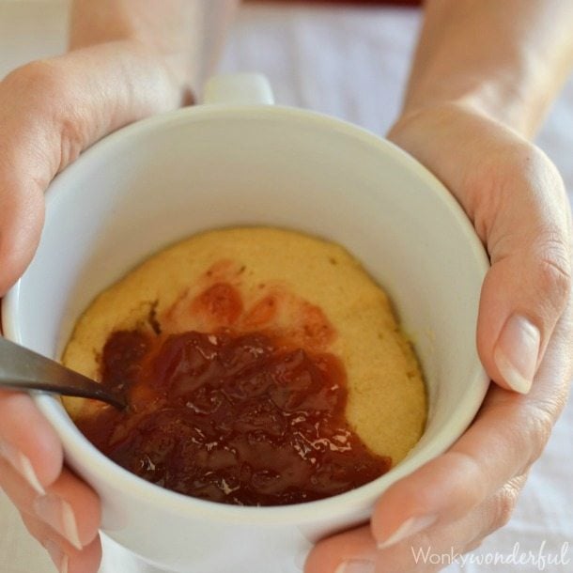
Can I get the width of the mug cake at (249, 371) in cm?

Roughly 8.3 centimetres

